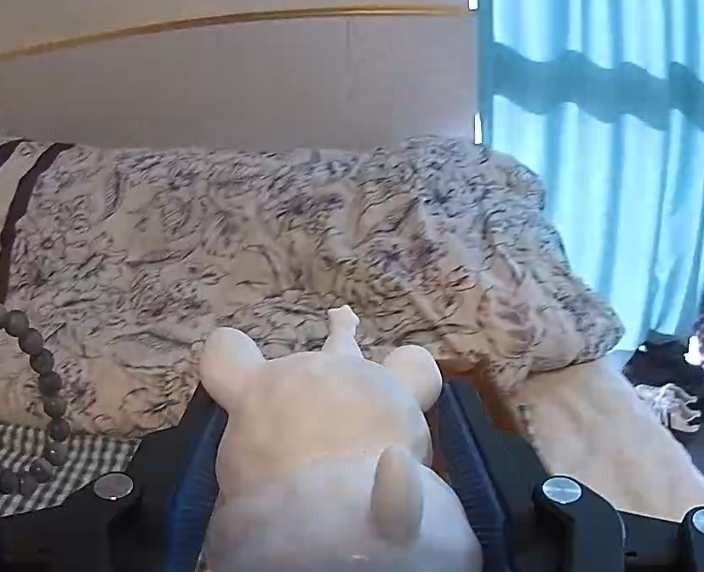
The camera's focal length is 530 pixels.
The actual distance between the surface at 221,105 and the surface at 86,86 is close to 40.4 centimeters.
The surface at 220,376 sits 10.5 centimeters from the camera.
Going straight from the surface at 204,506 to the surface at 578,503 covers 6.4 centimeters.
